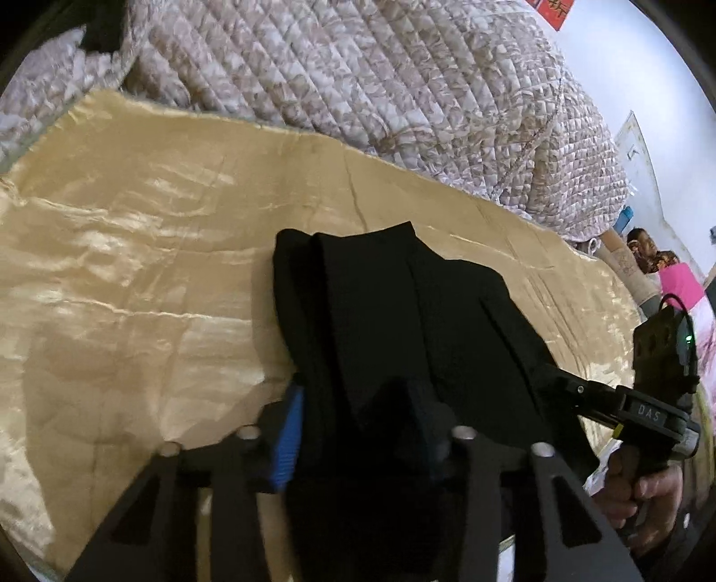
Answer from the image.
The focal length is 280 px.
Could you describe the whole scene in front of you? A black garment, probably a pair of trousers or shorts, is laid out on a shiny gold cover, with dark gripper fingers in the foreground. A pale quilted fabric is behind it, and at the right a hand holds a black device marked 'DAS' near the garment. A white wall and some colourful items are visible at the upper right.
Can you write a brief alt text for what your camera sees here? Black garment lying on a shiny gold cover
I'm trying to figure out how much farther back the surface at (458, 139) is than the surface at (489, 334). Any idea? Measure in centimeters. by 24.4 centimetres
Which of these two is further from the camera: the surface at (304, 142), the gold bedspread at pixel (134, 251)? The surface at (304, 142) lies farther out.
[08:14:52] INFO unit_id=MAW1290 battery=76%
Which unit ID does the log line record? MAW1290
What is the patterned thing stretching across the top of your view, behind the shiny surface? A quilted fabric cover
Given the surface at (556, 278) and the surface at (276, 447), return the one farther from the camera. The more distant is the surface at (556, 278).
Calculate the distance from the gold bedspread at pixel (134, 251) to the surface at (276, 447). Measure in centimeters. About 15.8 centimetres.
